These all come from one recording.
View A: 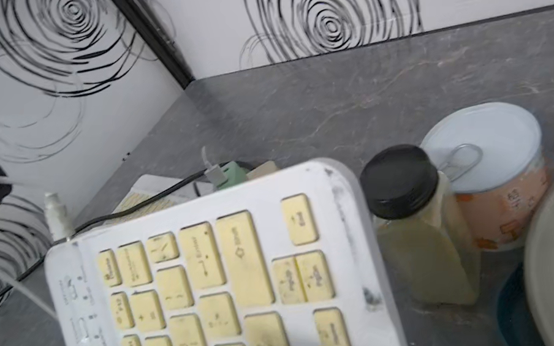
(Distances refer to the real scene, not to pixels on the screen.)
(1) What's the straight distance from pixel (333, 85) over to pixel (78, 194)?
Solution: 57 cm
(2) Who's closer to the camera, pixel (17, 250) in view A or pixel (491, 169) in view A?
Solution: pixel (491, 169) in view A
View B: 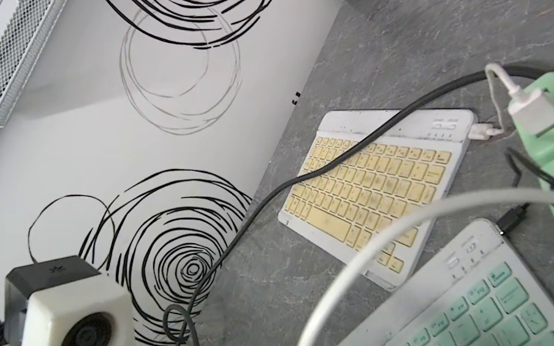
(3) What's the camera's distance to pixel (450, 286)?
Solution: 27 cm
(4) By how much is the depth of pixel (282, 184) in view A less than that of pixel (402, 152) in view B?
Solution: 26 cm
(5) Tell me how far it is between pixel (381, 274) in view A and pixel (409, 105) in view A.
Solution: 36 cm
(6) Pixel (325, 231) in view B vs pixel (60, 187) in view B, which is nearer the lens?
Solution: pixel (325, 231) in view B
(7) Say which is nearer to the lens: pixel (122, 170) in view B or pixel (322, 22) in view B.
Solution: pixel (122, 170) in view B
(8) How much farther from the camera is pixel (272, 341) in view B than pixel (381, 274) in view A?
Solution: 32 cm
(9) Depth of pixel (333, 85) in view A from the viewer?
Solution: 55 cm
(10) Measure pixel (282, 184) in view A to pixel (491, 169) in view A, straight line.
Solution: 18 cm
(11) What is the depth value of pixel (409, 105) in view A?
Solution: 44 cm
